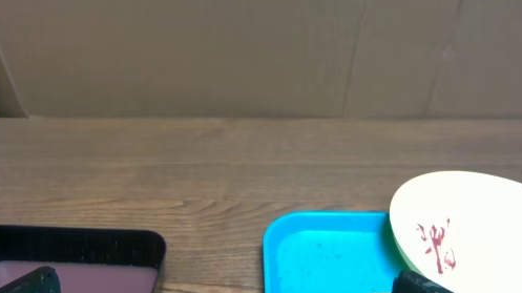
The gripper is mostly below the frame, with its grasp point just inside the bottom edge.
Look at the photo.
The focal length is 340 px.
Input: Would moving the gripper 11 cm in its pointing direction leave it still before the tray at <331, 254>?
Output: Yes
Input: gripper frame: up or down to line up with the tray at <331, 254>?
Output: Down
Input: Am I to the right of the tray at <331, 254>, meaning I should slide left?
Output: No
